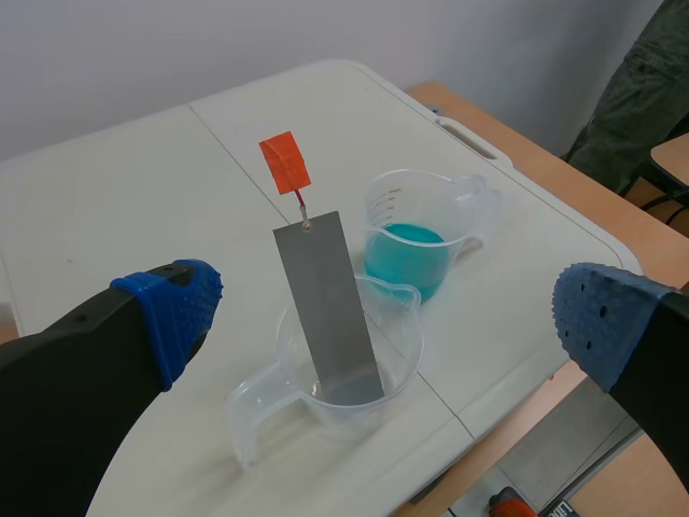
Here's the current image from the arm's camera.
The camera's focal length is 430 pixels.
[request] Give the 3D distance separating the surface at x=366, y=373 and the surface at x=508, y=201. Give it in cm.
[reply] 28.3
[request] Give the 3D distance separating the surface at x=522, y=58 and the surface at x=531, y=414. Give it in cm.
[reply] 112.0
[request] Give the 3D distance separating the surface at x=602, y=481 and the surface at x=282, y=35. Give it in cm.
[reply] 85.0
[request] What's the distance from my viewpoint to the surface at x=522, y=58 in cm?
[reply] 125.0
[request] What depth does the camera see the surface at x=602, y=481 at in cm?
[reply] 52.4
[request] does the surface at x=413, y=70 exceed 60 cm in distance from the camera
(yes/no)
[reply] Yes
